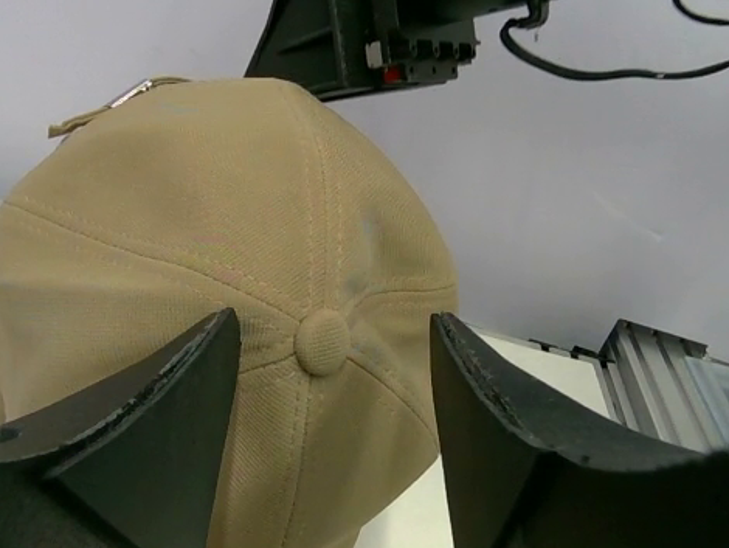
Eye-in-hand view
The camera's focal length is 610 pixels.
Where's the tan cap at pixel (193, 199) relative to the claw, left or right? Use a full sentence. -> Relative to the end effector, the tan cap falls on the left.
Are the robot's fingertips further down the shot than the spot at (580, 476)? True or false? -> False.
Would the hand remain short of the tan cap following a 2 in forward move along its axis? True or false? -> false
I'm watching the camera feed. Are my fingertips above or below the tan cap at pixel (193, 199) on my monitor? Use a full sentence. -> The fingertips appear below the tan cap at pixel (193, 199) in the photo.
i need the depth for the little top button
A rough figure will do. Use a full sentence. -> As far as I can tell, the little top button is 6 in from the camera.
